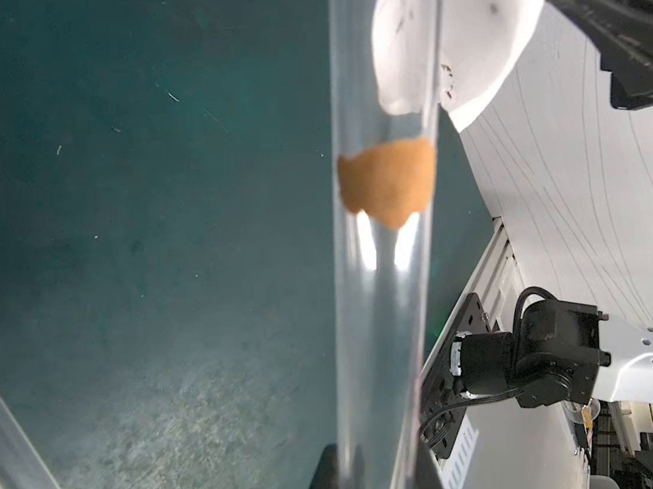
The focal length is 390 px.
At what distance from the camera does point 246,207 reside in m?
0.27

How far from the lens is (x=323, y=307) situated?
1.004ft

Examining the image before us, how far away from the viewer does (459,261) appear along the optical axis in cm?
49.3

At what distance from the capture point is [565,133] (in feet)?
1.72

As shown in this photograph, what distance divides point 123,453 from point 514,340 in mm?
335

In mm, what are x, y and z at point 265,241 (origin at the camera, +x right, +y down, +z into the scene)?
(-41, -2, 280)

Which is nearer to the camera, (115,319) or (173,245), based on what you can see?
(115,319)

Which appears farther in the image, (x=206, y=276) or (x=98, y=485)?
(x=206, y=276)

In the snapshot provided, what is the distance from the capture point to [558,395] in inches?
13.31

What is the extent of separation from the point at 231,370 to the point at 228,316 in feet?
0.10

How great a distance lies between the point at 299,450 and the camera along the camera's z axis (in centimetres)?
26.7

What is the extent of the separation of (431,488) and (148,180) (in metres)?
0.21

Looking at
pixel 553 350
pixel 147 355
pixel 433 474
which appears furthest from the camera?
pixel 553 350

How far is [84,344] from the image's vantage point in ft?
0.64

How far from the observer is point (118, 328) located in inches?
8.12

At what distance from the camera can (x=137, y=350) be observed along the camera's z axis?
0.687ft

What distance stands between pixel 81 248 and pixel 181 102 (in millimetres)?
103

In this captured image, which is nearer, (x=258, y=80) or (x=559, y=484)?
(x=258, y=80)

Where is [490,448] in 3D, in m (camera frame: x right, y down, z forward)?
(0.198, 0.230, 0.456)

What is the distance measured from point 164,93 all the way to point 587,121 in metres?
0.53

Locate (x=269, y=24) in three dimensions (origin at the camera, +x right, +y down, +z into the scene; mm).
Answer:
(-44, -165, 324)

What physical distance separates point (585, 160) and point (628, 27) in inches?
18.63

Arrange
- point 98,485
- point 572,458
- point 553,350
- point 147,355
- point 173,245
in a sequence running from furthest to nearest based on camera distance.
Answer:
1. point 572,458
2. point 553,350
3. point 173,245
4. point 147,355
5. point 98,485
